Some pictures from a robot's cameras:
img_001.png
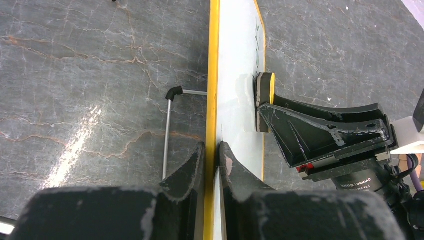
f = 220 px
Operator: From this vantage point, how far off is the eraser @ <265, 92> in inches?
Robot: 9.9
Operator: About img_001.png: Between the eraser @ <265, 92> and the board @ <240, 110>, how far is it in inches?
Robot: 2.6
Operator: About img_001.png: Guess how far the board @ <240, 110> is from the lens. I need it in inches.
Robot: 7.9
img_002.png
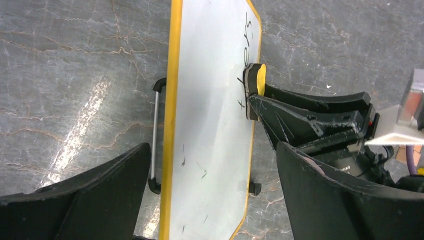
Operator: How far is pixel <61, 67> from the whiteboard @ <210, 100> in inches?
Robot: 7.5
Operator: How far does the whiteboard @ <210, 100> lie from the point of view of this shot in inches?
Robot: 7.3
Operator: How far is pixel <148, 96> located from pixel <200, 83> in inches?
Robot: 5.6
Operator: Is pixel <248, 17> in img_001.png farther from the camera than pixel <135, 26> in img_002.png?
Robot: No
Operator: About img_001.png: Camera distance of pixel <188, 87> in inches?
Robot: 12.0
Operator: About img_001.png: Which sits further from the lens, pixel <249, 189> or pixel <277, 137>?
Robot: pixel <277, 137>
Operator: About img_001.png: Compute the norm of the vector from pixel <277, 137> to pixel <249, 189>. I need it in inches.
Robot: 7.4
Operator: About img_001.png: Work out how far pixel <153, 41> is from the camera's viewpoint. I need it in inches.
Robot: 11.3
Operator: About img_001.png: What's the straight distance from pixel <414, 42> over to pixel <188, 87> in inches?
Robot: 24.5
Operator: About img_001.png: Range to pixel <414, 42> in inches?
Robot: 21.7
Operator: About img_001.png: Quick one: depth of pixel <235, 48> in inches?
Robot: 7.3
